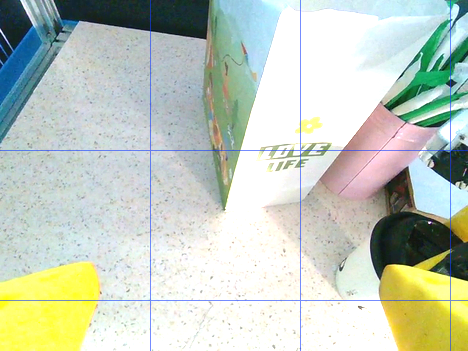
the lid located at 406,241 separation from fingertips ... 20.0 centimeters
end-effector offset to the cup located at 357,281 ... 11.9 centimeters to the right; 14.9 centimeters down; 13.7 centimeters forward
